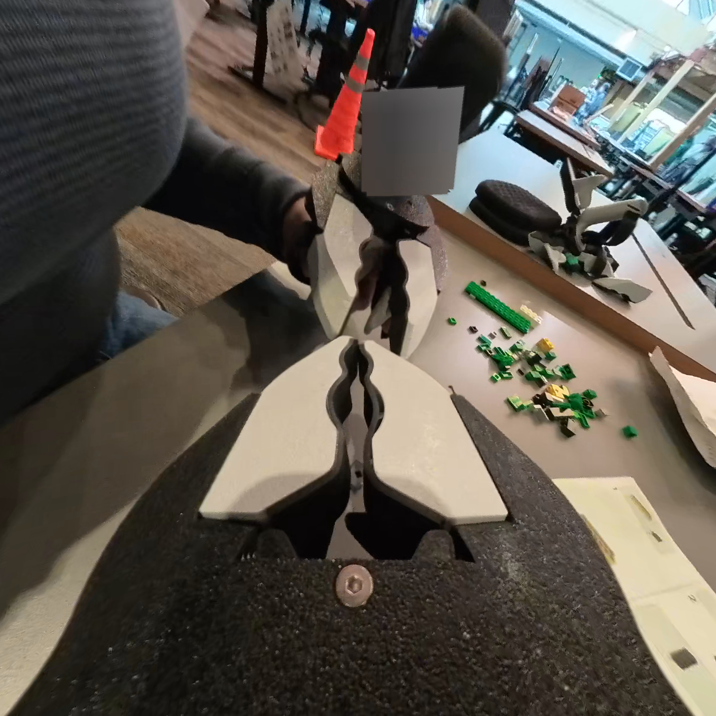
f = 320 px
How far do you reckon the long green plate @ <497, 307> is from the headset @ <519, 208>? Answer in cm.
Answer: 21.0 cm
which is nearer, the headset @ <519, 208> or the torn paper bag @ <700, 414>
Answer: The torn paper bag
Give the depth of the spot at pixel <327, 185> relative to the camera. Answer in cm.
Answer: 18.7 cm
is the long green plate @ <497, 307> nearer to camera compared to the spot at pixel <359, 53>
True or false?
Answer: True
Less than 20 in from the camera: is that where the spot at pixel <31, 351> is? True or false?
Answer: True
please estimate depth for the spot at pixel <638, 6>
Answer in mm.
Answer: 4272 mm
